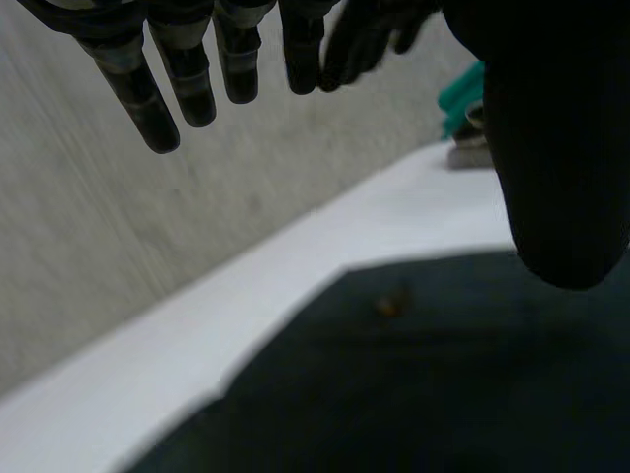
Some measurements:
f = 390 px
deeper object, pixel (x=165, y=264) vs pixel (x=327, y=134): pixel (x=327, y=134)
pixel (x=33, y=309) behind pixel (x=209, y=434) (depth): 10.2 inches
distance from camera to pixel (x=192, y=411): 12.4 inches
